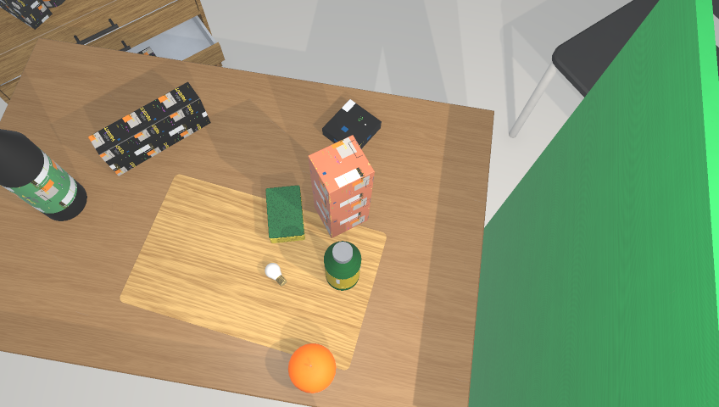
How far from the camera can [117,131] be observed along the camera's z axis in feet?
3.017

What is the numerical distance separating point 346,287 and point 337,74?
126.7 cm

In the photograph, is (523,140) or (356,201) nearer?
(356,201)

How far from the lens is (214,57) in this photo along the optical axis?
1732mm

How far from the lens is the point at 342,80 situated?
2.001m

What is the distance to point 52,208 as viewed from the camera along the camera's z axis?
2.939ft

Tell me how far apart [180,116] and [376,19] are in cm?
133.3

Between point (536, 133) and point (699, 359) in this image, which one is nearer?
point (699, 359)

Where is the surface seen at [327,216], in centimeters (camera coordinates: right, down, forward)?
(-5.1, 2.1, 87.3)

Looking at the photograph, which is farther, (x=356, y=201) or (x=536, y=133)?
(x=536, y=133)

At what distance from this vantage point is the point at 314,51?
6.701 feet

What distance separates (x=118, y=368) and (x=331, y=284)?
36.1cm

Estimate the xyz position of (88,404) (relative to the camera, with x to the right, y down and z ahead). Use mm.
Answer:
(-782, 581, 1581)

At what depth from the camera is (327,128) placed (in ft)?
3.286

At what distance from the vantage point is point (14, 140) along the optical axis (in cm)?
77.2

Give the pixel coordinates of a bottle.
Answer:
(342,265)

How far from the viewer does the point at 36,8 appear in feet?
4.652

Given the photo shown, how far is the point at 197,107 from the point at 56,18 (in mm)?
796
